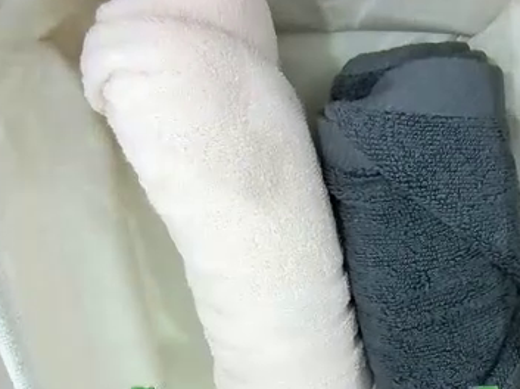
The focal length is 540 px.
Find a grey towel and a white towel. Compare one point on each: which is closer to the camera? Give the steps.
Grey towel: at (419, 168), depth ≈ 19.8 cm
White towel: at (183, 78), depth ≈ 16.4 cm
Comparison: 16.4 < 19.8
Closer to the camera: white towel
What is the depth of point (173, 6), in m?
0.154
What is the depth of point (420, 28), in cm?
23.0
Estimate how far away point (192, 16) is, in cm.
15.7
